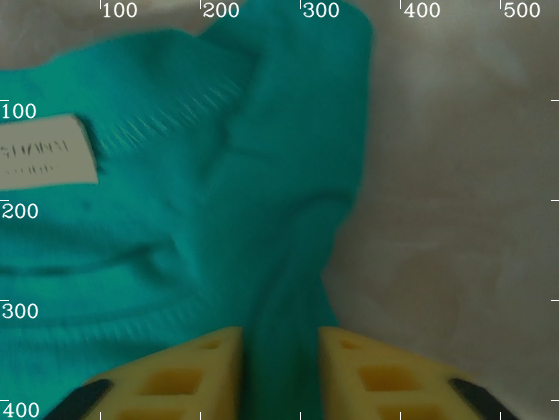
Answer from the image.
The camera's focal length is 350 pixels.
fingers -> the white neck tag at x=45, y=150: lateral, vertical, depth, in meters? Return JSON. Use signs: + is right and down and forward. {"right_m": -0.090, "down_m": -0.038, "forward_m": 0.060}
